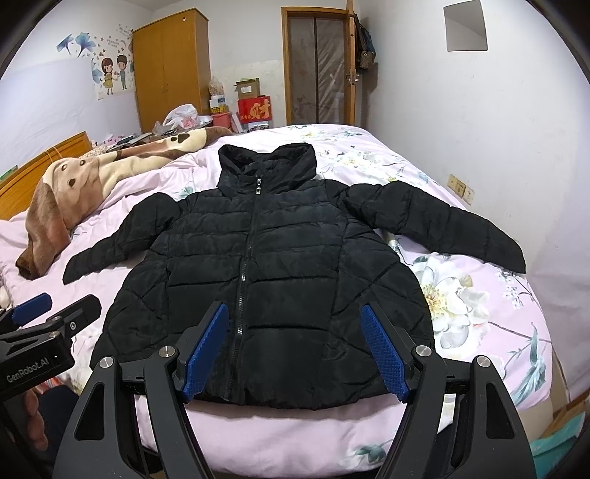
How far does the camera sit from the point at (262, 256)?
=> 37 cm
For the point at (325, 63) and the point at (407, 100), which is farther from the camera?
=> The point at (325, 63)
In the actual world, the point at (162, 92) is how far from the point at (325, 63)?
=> 216 cm
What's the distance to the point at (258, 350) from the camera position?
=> 25 cm
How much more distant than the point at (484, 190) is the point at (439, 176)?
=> 42 cm
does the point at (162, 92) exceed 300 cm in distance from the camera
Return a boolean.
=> False
